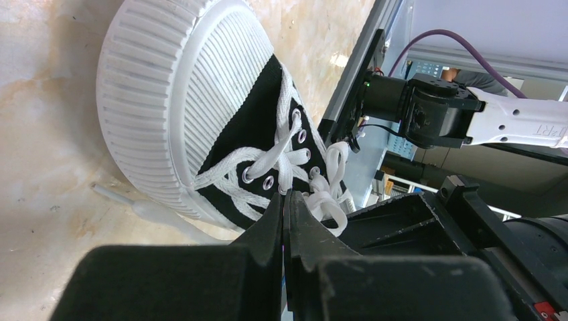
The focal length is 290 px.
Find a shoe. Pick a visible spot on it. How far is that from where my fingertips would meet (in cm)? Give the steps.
Where the fingertips would meet: pixel (288, 198), depth ~ 14.9 cm
Shoe: pixel (214, 140), depth ~ 12.0 cm
Forward = object depth - fingertip depth = 12.0 - 14.9 = -2.9 cm
Right of the fingertips ~ -3.1 cm
Down from the fingertips ~ -2.8 cm
Total distance = sqrt(forward**2 + right**2 + down**2) = sqrt((-2.9)**2 + (-3.1)**2 + (-2.8)**2) = 5.1 cm
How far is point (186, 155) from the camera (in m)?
0.11
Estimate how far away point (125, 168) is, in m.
0.12
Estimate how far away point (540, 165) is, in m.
3.62
